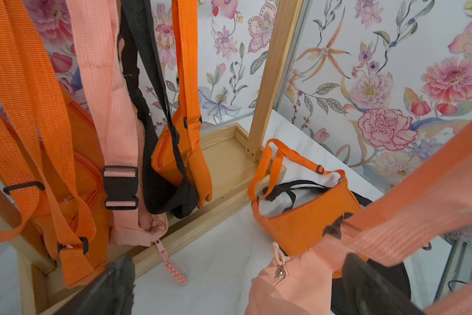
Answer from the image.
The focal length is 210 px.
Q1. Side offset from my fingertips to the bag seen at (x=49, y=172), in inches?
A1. It comes to 7.8 in to the left.

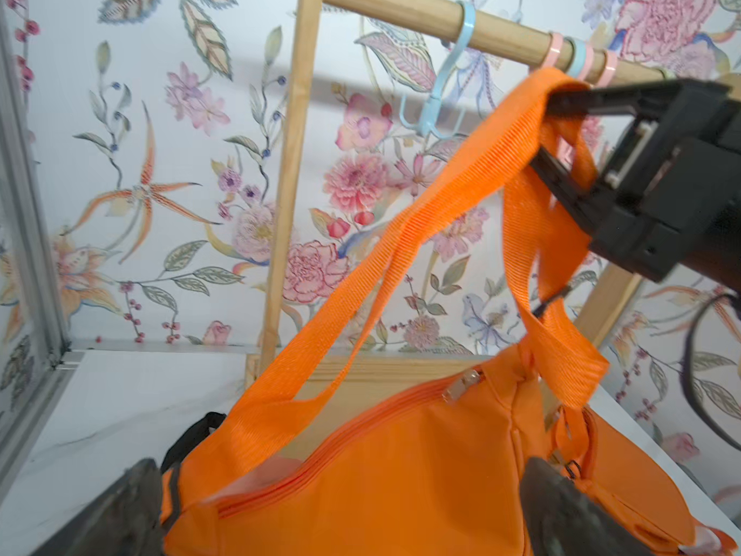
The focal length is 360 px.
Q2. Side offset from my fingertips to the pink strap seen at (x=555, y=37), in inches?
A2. It comes to 8.0 in to the right.

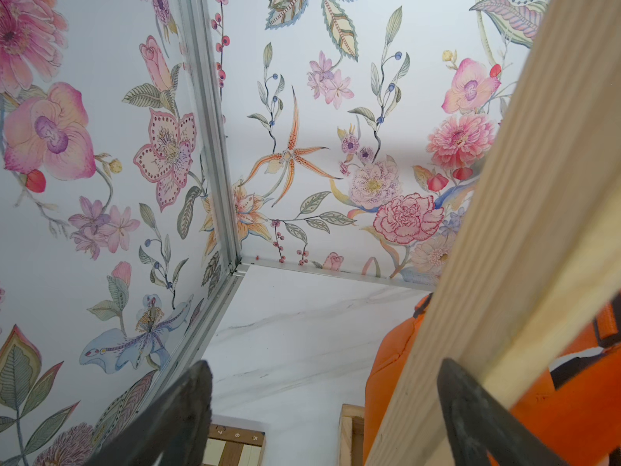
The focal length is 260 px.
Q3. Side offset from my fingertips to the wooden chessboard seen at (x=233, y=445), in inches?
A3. It comes to 5.0 in to the left.

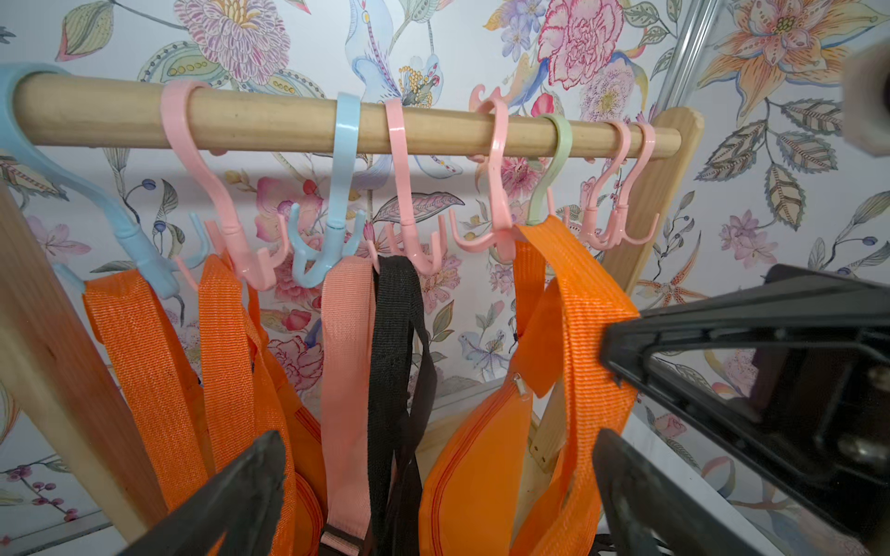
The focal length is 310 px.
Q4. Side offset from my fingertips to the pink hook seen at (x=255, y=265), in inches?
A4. It comes to 4.7 in to the left.

